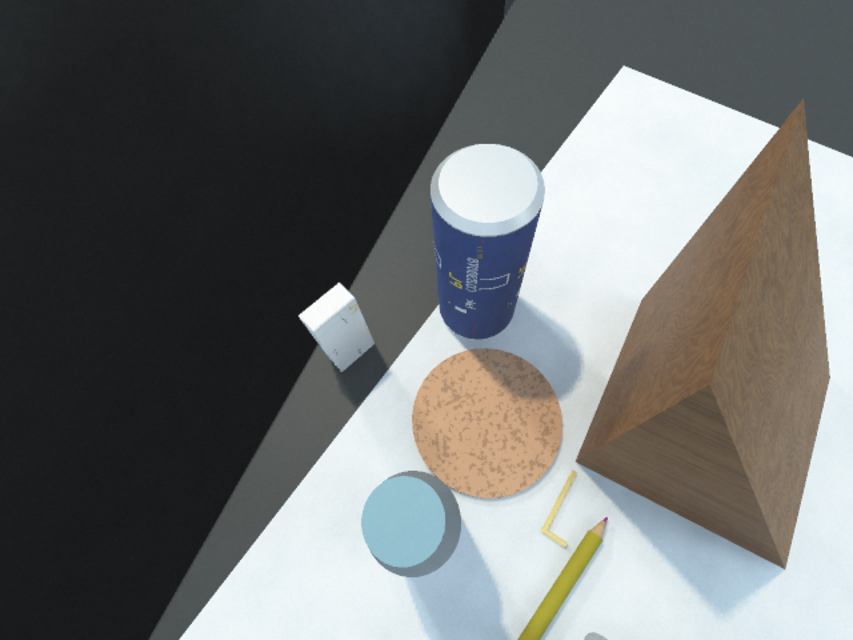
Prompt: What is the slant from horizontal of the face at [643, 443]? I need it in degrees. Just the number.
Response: 90

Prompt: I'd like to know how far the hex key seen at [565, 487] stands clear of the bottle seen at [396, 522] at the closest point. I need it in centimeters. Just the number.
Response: 4.7

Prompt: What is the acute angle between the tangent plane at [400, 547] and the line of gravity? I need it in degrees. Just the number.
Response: 90

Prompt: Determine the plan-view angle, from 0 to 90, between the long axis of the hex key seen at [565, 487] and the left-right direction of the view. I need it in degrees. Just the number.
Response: 57

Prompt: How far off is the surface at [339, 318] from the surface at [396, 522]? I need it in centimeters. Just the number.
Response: 13.1

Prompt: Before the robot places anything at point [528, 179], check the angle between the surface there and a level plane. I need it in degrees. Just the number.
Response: 1

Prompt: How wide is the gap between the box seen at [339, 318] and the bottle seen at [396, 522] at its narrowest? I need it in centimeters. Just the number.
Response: 9.0

